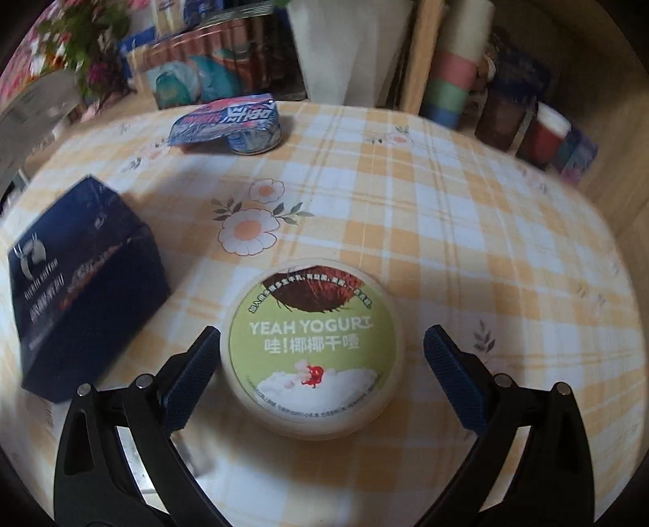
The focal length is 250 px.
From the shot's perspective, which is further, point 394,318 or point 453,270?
point 453,270

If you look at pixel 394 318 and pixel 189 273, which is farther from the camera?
pixel 189 273

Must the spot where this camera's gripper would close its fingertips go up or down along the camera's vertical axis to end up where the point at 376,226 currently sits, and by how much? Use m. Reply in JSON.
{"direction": "up", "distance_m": 0.058}

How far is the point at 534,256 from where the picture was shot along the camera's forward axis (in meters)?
0.157

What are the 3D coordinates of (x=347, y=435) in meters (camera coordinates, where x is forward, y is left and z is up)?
(0.092, -0.010, -0.079)

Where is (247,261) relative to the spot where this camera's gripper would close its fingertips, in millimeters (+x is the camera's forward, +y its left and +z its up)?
(11, 46, 36)

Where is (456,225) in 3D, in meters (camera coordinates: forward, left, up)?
(0.167, -0.097, 0.026)

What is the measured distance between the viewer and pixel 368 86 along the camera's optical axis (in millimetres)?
277

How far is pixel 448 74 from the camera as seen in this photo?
8.78 inches

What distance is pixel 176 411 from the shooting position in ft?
0.199

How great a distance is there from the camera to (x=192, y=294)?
127 millimetres

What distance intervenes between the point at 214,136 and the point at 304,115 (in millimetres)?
110

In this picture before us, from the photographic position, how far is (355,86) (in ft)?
0.904

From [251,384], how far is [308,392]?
0.023 metres

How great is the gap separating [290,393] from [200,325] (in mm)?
63

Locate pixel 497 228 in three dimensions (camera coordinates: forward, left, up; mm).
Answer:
(169, -141, 26)

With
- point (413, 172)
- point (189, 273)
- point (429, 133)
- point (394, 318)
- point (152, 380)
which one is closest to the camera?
point (152, 380)

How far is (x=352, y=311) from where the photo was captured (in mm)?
107

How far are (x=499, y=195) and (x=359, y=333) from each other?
0.671 feet

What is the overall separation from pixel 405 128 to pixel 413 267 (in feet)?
0.616

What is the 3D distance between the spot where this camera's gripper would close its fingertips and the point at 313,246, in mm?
49

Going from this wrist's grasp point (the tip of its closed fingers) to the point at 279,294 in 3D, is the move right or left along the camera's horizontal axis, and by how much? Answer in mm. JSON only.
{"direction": "left", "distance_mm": 21}

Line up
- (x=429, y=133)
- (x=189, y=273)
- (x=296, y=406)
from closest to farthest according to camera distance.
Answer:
(x=296, y=406), (x=189, y=273), (x=429, y=133)

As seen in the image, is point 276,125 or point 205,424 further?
point 276,125

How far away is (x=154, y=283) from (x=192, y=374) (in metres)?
0.065

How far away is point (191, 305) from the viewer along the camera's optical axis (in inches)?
4.84

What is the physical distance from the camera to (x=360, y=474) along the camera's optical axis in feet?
0.266
